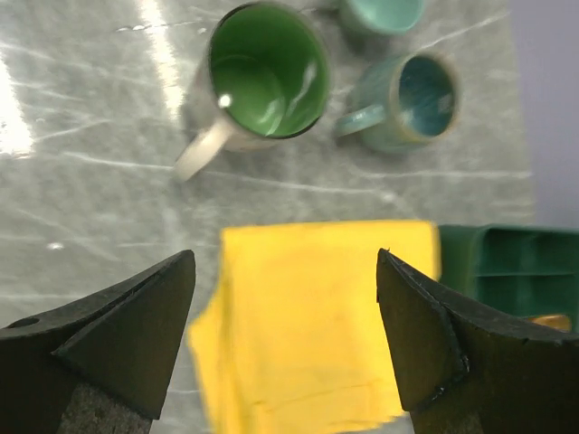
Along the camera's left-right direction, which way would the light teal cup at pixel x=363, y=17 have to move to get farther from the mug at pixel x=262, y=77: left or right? right
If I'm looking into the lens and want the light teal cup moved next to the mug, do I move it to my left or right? right
